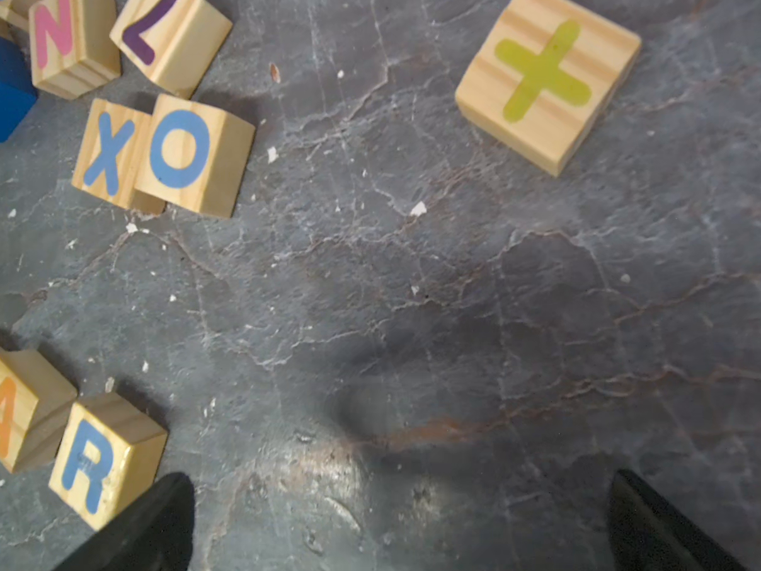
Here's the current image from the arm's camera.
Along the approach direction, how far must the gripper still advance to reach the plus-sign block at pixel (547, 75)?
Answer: 4.1 centimeters
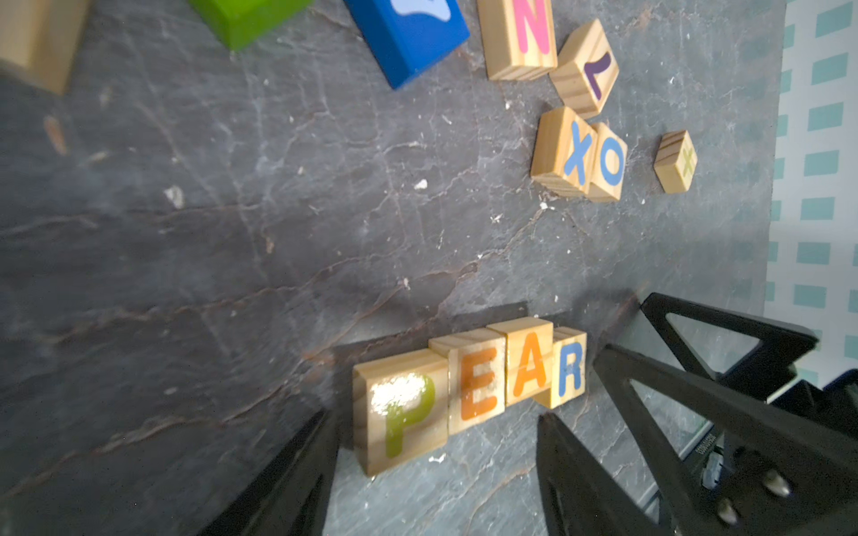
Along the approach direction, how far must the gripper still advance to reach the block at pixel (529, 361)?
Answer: 3.5 centimeters
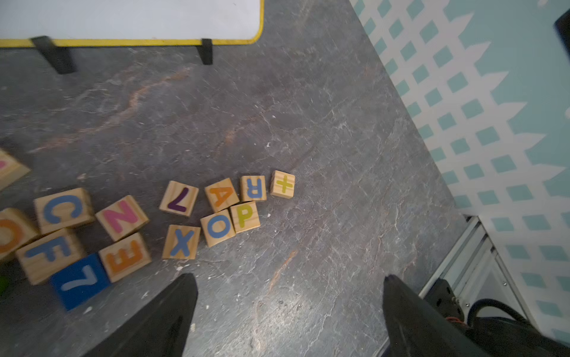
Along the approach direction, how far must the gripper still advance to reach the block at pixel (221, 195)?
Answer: 13.3 centimeters
